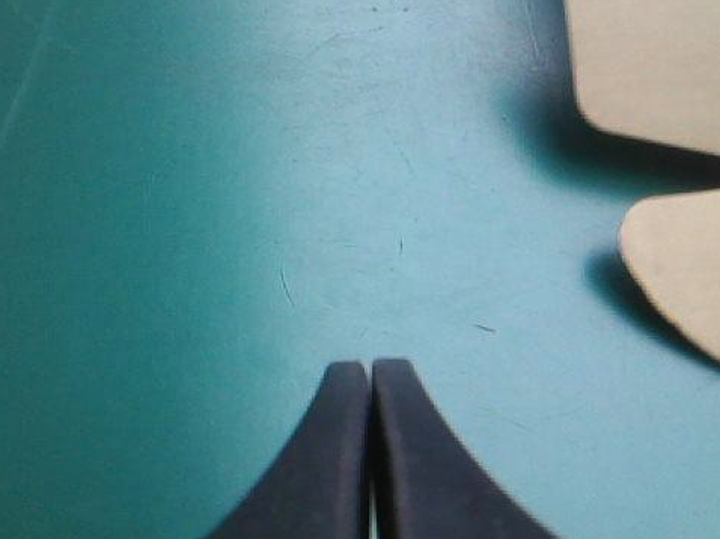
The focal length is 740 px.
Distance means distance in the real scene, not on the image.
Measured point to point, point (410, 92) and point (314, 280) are 10.8 centimetres apart.
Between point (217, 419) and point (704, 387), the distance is 19.5 centimetres.
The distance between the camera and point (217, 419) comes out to 28.6 centimetres.
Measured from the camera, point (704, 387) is 31.0 centimetres away.
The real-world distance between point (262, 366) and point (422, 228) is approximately 9.1 centimetres.
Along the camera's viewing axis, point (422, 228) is 32.5 centimetres out.
